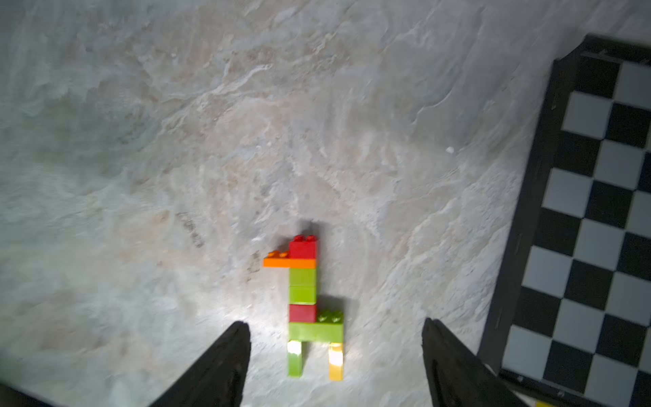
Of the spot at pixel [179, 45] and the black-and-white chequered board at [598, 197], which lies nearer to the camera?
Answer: The black-and-white chequered board at [598, 197].
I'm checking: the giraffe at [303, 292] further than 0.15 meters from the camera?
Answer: Yes.
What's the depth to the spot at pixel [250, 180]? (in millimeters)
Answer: 307 millimeters.
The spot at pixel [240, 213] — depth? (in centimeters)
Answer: 30.7 centimeters.
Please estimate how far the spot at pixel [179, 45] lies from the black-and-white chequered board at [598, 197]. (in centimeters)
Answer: 53.8 centimeters.
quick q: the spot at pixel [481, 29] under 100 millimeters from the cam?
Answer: No.
